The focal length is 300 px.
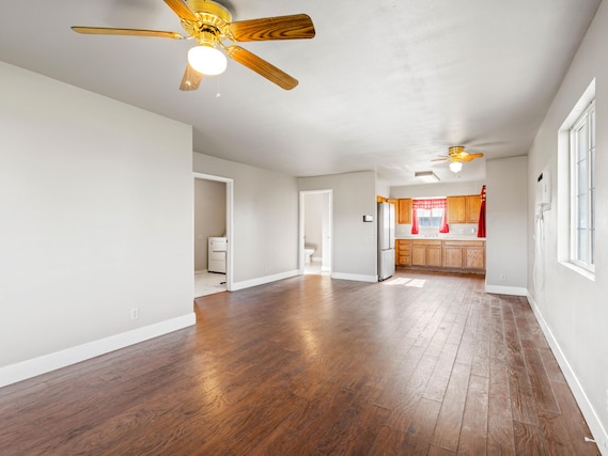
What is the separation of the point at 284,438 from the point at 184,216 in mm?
2818

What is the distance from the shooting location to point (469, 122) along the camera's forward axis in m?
3.60

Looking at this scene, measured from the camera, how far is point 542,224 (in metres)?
3.56

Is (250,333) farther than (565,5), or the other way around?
(250,333)

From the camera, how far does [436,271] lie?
837cm

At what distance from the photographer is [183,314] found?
385cm

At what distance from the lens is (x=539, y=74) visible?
8.08ft

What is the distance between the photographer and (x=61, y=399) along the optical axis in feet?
7.56

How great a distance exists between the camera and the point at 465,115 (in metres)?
3.40

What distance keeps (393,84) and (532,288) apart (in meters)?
3.89

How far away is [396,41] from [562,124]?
5.69 feet

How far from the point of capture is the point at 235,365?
278 centimetres

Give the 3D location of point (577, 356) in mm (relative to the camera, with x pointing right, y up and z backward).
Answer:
(2002, -937, -2156)

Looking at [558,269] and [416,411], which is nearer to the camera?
[416,411]

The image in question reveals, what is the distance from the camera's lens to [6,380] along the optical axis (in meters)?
2.51

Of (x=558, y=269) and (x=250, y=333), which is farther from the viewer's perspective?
(x=250, y=333)

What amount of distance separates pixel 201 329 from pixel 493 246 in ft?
16.7

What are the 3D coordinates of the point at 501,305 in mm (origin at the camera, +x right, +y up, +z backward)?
(3080, -1212, -4625)

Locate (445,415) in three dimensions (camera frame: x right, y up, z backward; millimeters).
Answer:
(932, -1238, -1973)

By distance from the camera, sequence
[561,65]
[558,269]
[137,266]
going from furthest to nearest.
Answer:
[137,266]
[558,269]
[561,65]

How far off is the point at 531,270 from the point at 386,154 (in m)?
2.99

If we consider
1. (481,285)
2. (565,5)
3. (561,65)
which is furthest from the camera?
(481,285)

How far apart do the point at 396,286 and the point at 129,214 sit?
500 cm
